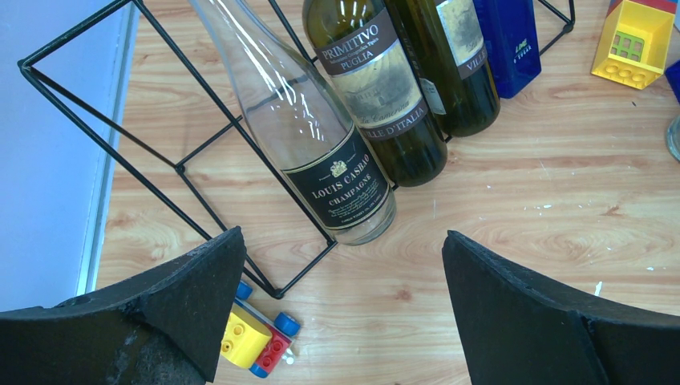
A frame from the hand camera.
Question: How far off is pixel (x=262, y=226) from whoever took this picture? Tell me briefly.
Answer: Measured from the camera, pixel (x=262, y=226) is 15.8 inches away.

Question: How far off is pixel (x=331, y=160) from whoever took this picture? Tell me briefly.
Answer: Measured from the camera, pixel (x=331, y=160) is 11.3 inches away.

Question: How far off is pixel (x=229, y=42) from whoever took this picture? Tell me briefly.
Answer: Measured from the camera, pixel (x=229, y=42) is 9.7 inches away.

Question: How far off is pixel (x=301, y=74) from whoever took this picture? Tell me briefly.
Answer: Measured from the camera, pixel (x=301, y=74) is 10.6 inches away.

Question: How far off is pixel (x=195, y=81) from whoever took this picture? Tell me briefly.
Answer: Measured from the camera, pixel (x=195, y=81) is 17.8 inches away.

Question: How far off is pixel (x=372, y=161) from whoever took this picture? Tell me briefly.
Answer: Measured from the camera, pixel (x=372, y=161) is 12.5 inches away.

